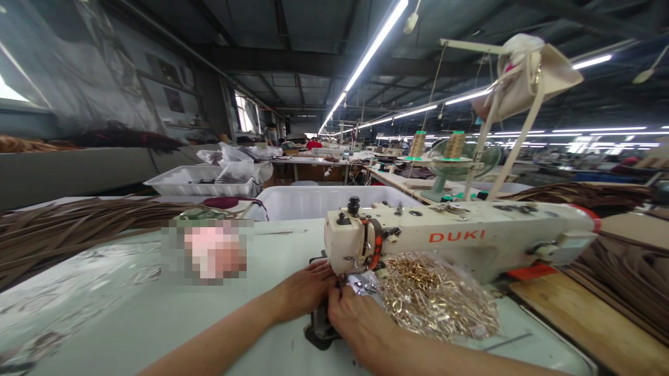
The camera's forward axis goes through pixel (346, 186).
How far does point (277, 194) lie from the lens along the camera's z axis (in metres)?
1.14

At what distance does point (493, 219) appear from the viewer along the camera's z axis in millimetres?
279

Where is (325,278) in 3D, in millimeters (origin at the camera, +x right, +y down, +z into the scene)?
(-40, 236, 314)

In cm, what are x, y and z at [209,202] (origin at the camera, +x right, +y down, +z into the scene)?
(-62.7, 9.4, 74.1)

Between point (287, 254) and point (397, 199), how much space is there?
92.6 cm

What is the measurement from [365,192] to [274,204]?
0.70 metres

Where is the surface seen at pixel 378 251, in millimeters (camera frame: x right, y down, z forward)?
(38, 103, 194)

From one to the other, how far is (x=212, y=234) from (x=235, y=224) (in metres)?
0.04

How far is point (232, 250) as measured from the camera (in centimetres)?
32.4

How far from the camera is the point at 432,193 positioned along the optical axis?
3.462ft

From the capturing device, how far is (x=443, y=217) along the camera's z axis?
26.8 cm

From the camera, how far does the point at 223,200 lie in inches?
30.25

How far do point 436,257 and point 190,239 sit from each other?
0.51m

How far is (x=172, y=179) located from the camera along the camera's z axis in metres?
1.38

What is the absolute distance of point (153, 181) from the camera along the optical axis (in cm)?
123.4

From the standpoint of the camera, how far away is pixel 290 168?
8.723ft
